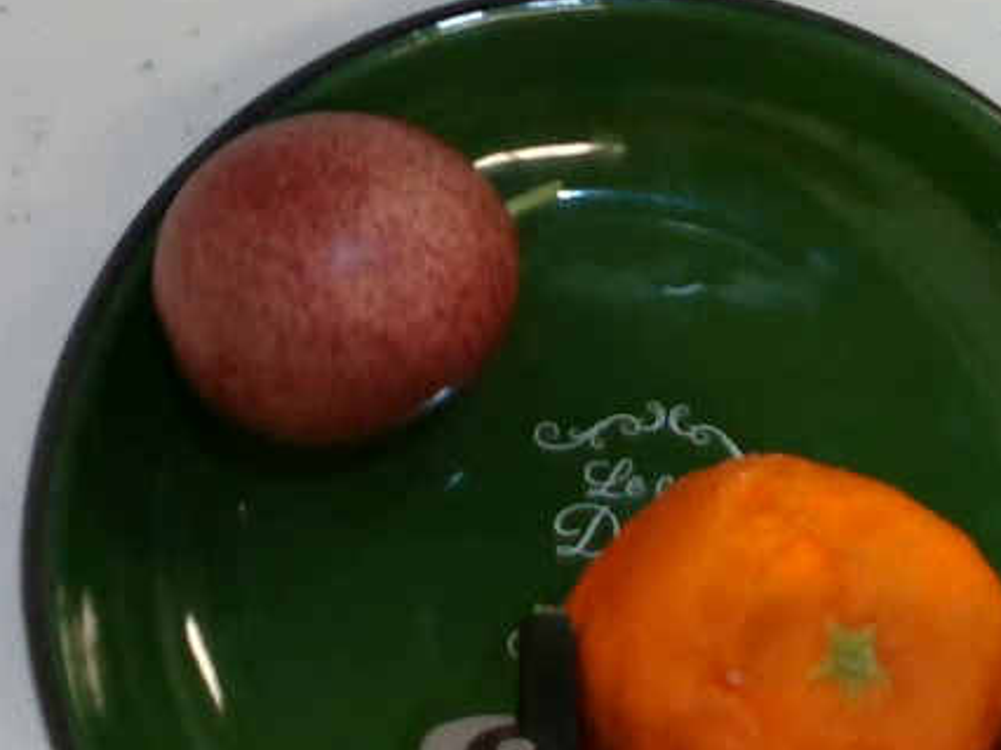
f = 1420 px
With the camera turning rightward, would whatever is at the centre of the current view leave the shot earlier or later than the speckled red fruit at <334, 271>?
later
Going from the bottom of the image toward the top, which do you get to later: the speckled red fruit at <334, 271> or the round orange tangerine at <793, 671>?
the speckled red fruit
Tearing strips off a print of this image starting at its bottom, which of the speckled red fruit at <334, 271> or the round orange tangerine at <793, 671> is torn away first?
the round orange tangerine
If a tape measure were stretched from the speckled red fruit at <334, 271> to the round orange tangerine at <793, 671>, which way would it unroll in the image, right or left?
right
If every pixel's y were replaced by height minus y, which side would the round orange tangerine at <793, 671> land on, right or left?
right
